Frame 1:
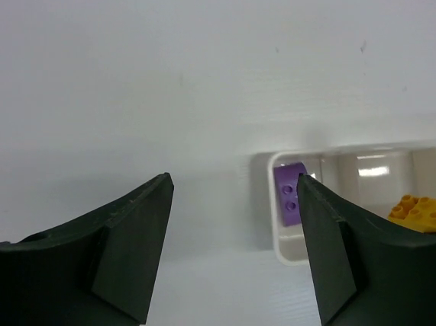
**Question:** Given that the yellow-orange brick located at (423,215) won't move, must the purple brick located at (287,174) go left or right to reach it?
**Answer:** right

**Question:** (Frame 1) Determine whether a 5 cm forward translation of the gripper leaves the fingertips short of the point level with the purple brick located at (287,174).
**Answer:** yes

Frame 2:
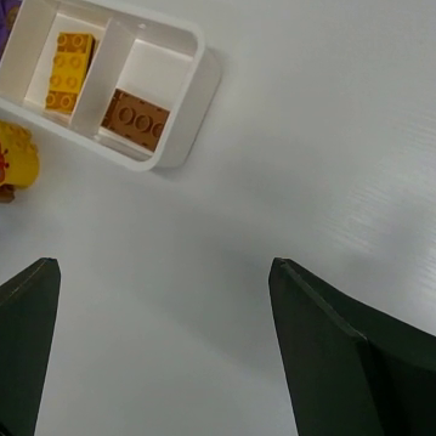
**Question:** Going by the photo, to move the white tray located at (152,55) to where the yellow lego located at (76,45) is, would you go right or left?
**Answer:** left

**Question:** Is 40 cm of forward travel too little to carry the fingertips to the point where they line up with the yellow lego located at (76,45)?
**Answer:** no

